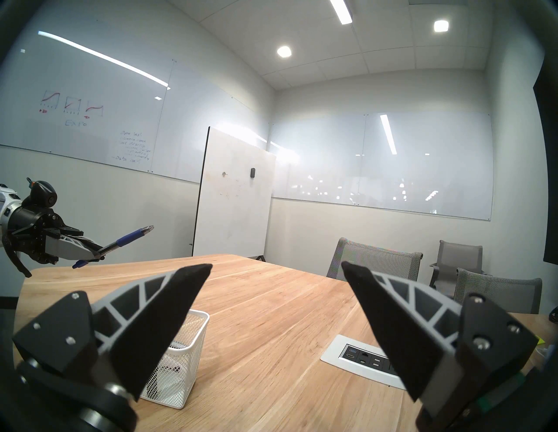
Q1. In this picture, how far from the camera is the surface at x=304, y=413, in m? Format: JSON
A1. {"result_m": 0.248}

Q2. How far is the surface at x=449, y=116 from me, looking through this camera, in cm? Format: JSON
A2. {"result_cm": 206.7}

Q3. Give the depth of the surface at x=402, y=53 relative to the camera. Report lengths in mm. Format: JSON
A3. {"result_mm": 2101}

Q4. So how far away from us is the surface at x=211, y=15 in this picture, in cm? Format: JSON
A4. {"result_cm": 196.4}

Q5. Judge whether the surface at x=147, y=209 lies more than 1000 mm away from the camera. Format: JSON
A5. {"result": true}

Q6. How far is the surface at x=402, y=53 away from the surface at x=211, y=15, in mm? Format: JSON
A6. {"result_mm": 2203}

